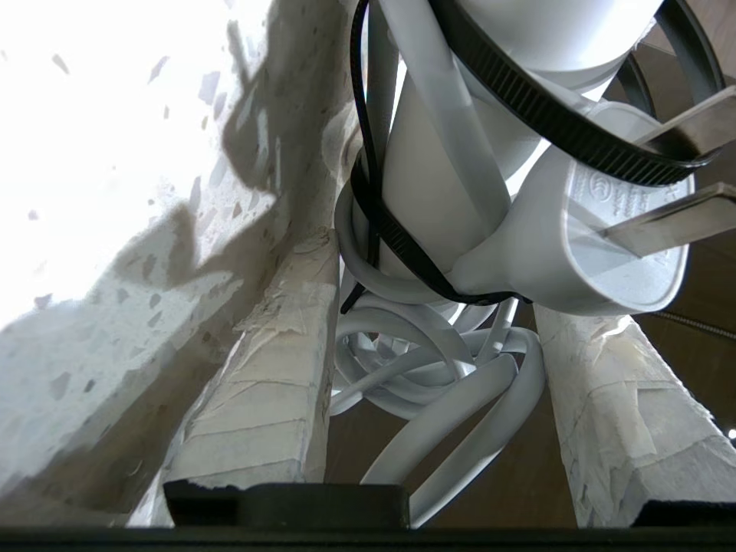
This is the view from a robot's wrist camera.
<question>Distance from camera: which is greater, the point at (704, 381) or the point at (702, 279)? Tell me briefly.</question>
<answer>The point at (704, 381) is further away.</answer>
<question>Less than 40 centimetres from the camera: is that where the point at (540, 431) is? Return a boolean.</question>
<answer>false</answer>
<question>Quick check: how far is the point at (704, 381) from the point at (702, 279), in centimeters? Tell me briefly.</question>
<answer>Roughly 40.1 centimetres in a straight line.</answer>
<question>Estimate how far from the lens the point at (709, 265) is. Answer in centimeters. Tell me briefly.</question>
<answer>I'd estimate 57.7 centimetres.</answer>
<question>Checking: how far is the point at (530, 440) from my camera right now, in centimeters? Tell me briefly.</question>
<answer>The point at (530, 440) sits about 90.4 centimetres away.</answer>
